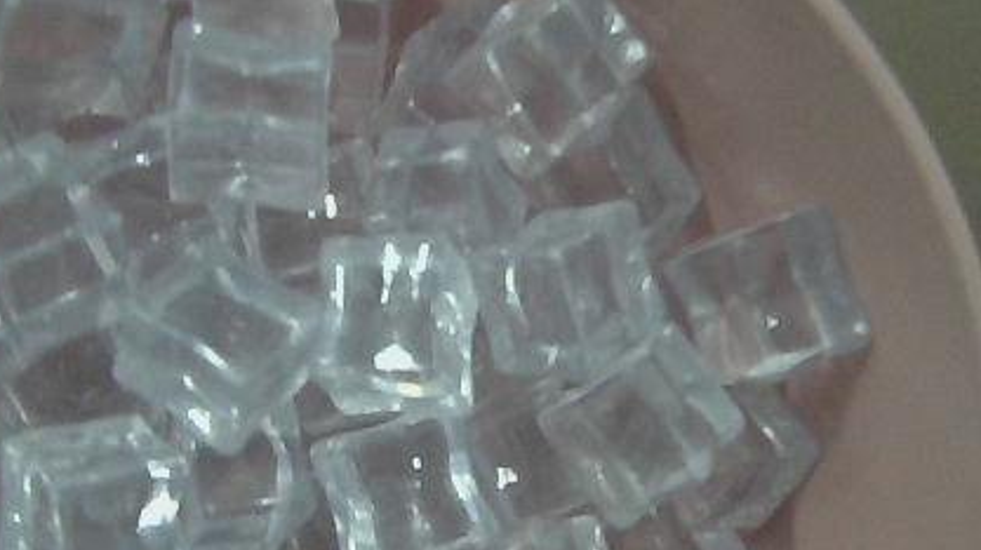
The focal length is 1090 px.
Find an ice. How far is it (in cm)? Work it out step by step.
Position in the image: (377, 339)
Edges: (396, 238), (396, 412)
Apparent size = 412 - 238 = 174 px
True size: about 2.9 cm
Depth = focal length * true size / apparent size = 1090 * 2.9 / 174 = 18.2 cm
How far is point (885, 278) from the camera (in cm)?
18.3
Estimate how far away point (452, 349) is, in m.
0.185
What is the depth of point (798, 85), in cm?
18.0
